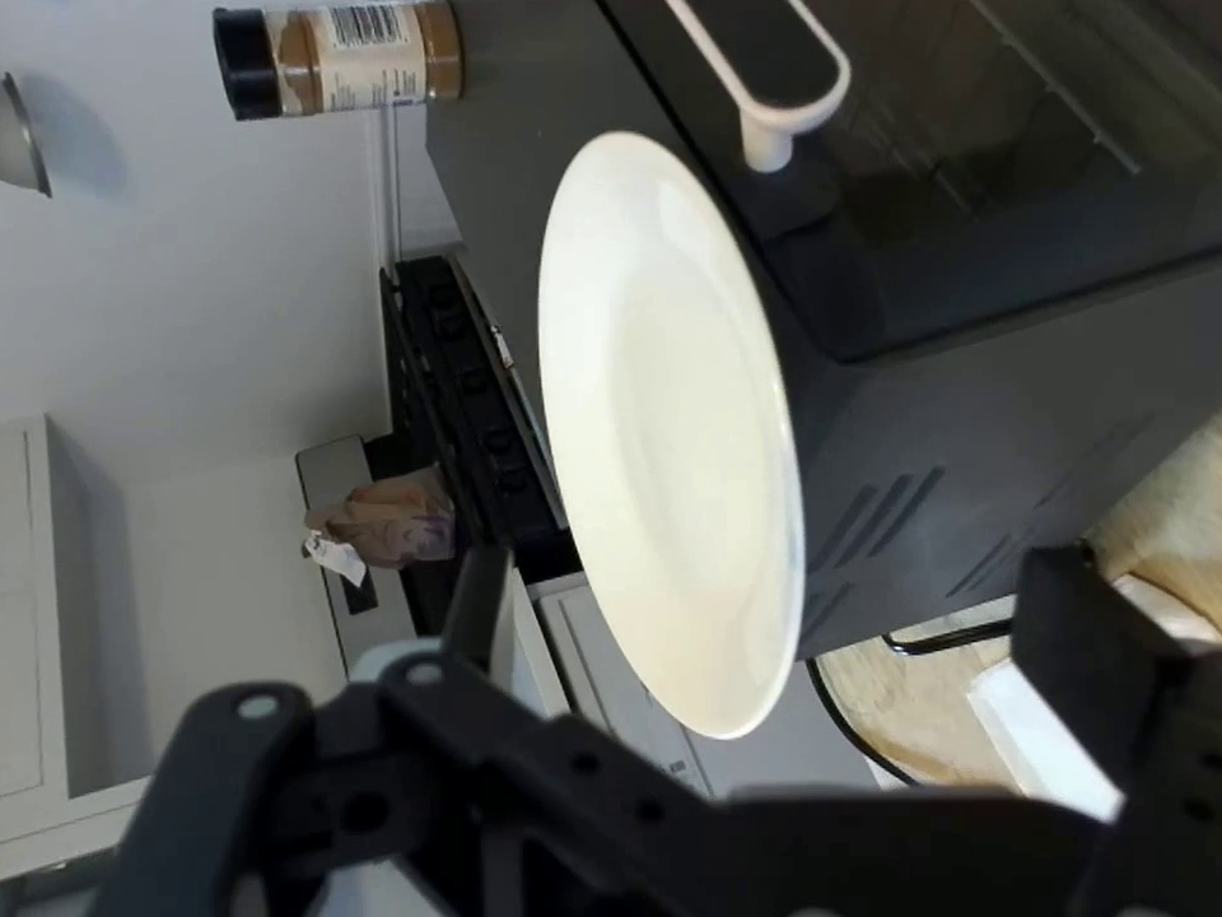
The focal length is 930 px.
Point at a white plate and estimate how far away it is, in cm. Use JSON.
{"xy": [661, 377], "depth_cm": 28.0}
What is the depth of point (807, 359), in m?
0.21
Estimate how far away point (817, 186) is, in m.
0.23
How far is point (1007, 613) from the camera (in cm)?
43.3
